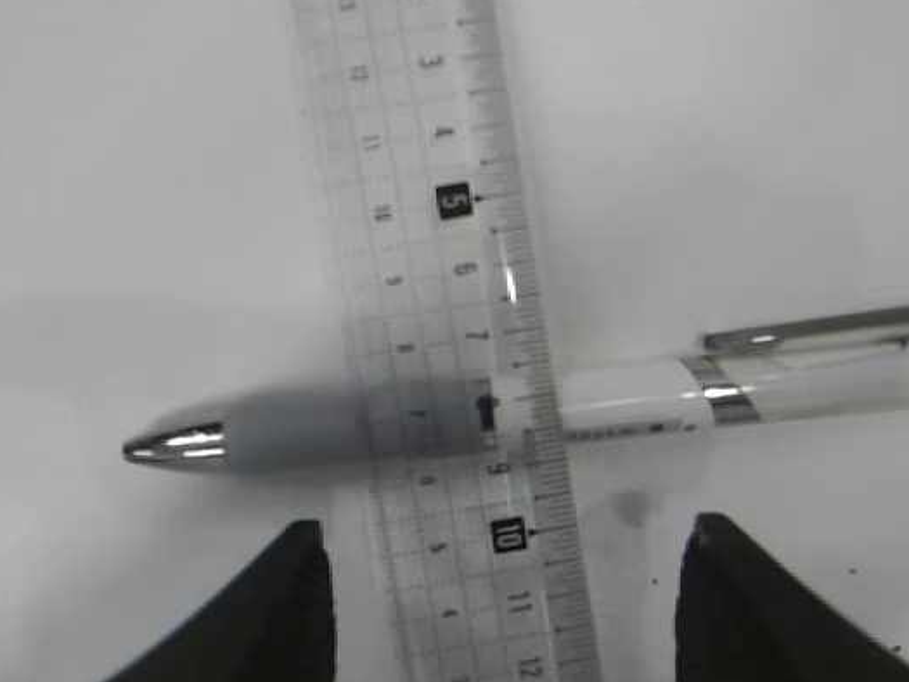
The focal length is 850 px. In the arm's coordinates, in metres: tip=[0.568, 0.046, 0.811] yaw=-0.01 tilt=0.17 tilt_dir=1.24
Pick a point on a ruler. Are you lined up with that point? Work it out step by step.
Ruler: at (406, 83)
Going straight down, the gripper lands at: (499, 515)
Offset right in the image ≈ -0.014 m
Offset up in the image ≈ 0.063 m
Image right, in the arm's axes = (cos(yaw), sin(yaw)) = (cos(-0.01), sin(-0.01)) = (1.000, -0.010)
Image up, in the arm's axes = (-sin(yaw), cos(yaw)) = (0.010, 1.000)
Move = offset right · image right + offset up · image up = -0.014 · (1.000, -0.010) + 0.063 · (0.010, 1.000) = (-0.013, 0.063) m
Target = tip + move = (0.568, 0.046) + (-0.013, 0.063) = (0.555, 0.109) m
Length of the move = √((-0.013)² + 0.063²) = 0.064 m
Lined up (within 0.02 m)? 0.064 ≥ 0.02, so no
